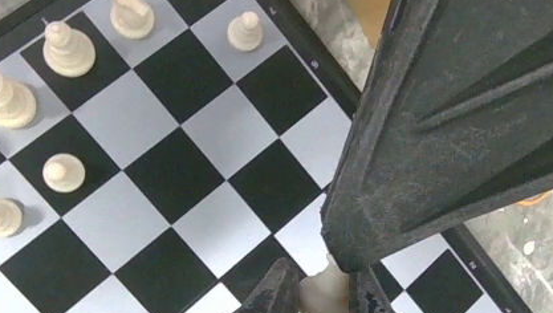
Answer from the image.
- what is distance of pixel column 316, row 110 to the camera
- 27.5 cm.
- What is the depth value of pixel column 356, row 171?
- 12.3 cm.
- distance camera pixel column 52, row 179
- 24.6 cm.
